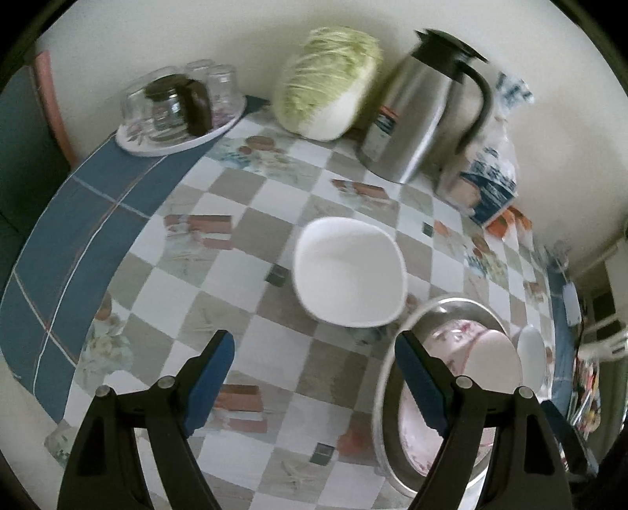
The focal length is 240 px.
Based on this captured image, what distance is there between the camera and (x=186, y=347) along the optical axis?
214 millimetres

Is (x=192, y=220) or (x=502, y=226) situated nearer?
(x=192, y=220)

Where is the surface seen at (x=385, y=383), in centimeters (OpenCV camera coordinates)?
(6.0, 9.4, 17.7)

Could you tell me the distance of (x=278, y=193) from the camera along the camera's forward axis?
12.56 inches

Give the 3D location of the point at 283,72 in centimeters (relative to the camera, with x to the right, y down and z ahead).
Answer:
(-4.5, -30.0, 27.4)

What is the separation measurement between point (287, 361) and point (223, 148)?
1.087 feet

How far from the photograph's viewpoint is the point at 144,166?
29.7cm

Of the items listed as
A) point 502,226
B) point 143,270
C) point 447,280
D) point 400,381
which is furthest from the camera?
point 502,226

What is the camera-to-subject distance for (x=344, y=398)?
0.740 ft

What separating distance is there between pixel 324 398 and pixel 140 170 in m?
0.419

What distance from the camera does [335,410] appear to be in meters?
0.218

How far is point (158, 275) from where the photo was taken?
237 mm

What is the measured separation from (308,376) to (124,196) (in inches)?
14.06

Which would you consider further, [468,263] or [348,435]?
[468,263]

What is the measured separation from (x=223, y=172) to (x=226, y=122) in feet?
0.423

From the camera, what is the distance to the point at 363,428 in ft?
0.701

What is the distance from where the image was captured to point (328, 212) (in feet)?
1.055
